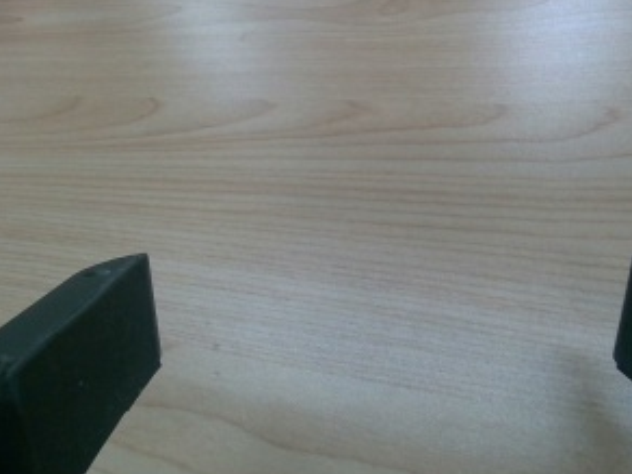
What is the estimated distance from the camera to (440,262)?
0.13m

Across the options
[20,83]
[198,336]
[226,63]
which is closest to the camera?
[198,336]

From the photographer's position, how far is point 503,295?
0.394ft

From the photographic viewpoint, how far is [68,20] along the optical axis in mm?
246

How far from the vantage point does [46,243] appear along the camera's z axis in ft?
0.56

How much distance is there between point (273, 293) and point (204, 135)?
0.07 metres

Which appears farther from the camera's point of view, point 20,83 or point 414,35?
point 20,83

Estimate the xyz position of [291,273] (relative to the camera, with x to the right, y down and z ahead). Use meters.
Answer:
(-0.007, 0.011, 0.140)

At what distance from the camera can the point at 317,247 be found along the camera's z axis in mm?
142

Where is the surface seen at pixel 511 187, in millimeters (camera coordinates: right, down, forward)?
(58, -15, 135)

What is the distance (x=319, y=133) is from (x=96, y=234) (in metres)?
0.09

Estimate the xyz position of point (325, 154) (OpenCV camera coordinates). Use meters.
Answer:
(0.004, -0.028, 0.159)

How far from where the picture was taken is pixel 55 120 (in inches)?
8.10

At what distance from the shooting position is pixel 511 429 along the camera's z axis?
0.343 feet

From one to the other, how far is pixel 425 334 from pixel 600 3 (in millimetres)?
140

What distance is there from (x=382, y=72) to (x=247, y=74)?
0.06 m

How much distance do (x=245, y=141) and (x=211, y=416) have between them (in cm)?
9.4

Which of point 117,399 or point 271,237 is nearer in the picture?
point 117,399

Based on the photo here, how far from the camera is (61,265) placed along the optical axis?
164mm

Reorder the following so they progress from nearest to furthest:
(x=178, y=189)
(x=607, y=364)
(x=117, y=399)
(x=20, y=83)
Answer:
(x=117, y=399)
(x=607, y=364)
(x=178, y=189)
(x=20, y=83)

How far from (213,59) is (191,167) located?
5.8 centimetres

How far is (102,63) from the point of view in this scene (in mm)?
219

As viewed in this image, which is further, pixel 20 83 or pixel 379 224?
pixel 20 83
